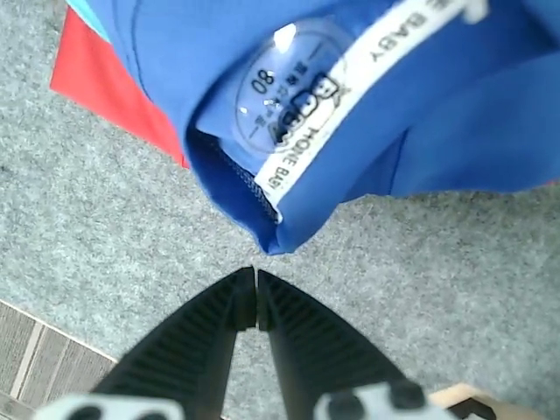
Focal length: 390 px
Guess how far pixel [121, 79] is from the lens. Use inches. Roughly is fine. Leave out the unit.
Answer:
7
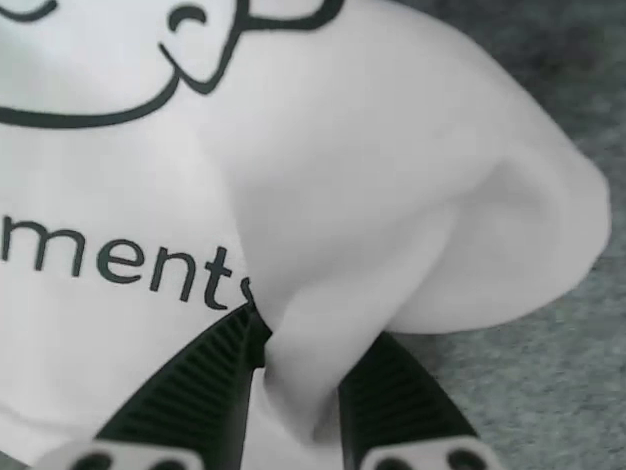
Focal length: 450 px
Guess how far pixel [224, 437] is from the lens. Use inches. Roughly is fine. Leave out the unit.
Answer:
3
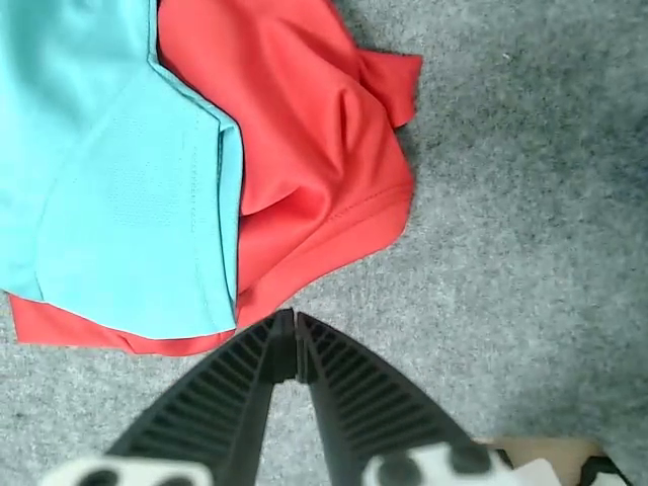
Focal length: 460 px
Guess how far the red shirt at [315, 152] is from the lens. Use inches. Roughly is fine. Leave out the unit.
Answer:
7
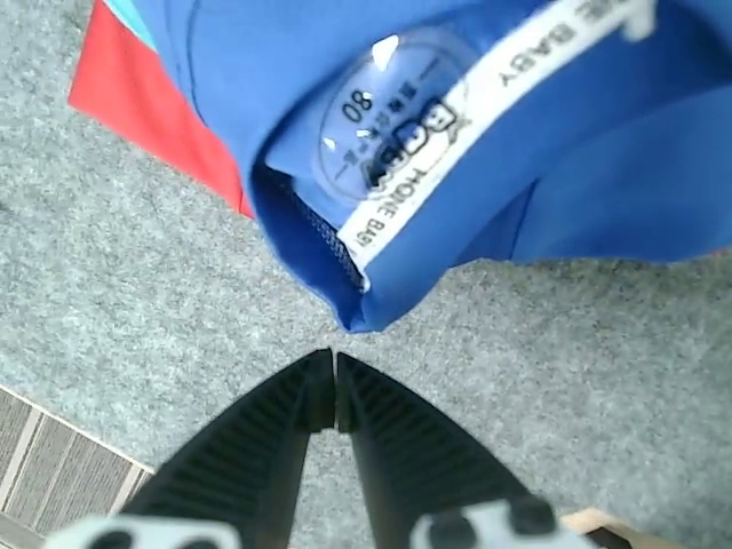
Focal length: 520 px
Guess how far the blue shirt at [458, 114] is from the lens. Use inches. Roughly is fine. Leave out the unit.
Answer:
3
